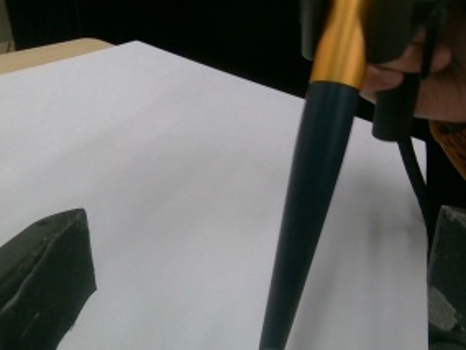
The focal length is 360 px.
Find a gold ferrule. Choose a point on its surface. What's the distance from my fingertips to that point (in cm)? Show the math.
Where the fingertips would meet: pixel (255, 220), depth ≈ 11.4 cm
Gold ferrule: pixel (338, 64), depth ≈ 10.8 cm
Forward = object depth − fingertip depth = 10.8 − 11.4 = -0.6 cm
Right of the fingertips ≈ 2.5 cm
Down from the fingertips ≈ -4.8 cm
Distance = √(forward² + right² + down²) = √((-0.6)² + 2.5² + (-4.8)²) = 5.4 cm
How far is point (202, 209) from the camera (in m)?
0.30
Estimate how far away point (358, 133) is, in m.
0.49
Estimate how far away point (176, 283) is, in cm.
23.5
